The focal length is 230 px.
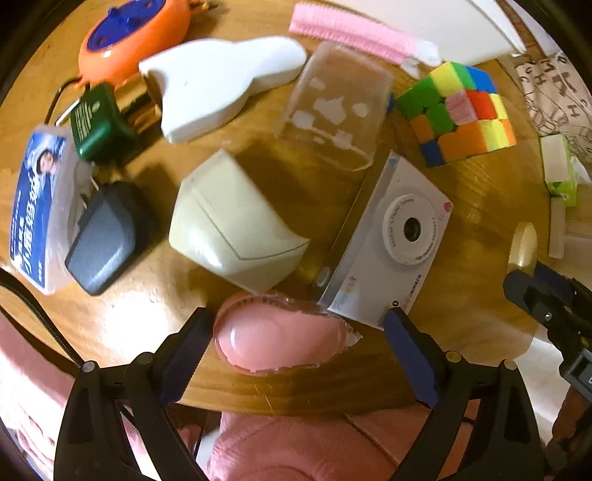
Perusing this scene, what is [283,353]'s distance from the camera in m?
0.096

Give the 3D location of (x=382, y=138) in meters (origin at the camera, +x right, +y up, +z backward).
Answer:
(0.051, 0.065, -0.118)

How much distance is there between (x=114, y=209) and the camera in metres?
0.074

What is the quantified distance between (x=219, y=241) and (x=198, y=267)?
39 mm

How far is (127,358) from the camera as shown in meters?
0.103

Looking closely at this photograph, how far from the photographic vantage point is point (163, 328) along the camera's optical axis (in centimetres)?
10.6

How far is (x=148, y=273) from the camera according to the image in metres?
0.102

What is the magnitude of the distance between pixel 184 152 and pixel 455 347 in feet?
0.845

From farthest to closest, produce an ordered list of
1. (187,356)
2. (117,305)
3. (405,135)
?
1. (405,135)
2. (117,305)
3. (187,356)

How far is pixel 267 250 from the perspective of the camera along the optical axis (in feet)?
0.273

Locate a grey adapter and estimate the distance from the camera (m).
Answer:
[101,241], 0.073 m

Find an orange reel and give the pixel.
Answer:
(133, 37)

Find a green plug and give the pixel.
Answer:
(99,122)

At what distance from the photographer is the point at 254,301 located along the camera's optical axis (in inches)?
3.66

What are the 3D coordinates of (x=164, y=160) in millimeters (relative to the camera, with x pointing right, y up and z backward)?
(-68, 45, -97)

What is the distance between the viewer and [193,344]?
8.4 centimetres

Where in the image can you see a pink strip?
[347,31]

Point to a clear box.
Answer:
(335, 109)

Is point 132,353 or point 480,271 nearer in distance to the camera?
point 132,353

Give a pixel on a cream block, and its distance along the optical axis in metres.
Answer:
(229, 221), 0.079 metres

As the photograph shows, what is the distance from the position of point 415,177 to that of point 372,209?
0.033 metres

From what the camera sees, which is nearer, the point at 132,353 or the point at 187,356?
the point at 187,356

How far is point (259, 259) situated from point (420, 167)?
0.386 ft
